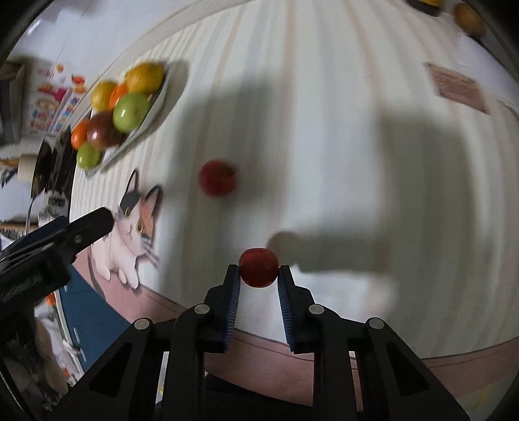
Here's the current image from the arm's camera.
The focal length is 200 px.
> If the small red fruit at x=258, y=263 is ranked as more distant from the camera than the brown fruit at x=101, y=133, is that ranking wrong or correct? Format: JSON
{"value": "wrong"}
> If the photo were cut vertically halfway between the brown fruit at x=101, y=133 and the small red fruit at x=258, y=263, would the brown fruit at x=101, y=133 be on the left or right piece? Format: JSON
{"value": "left"}
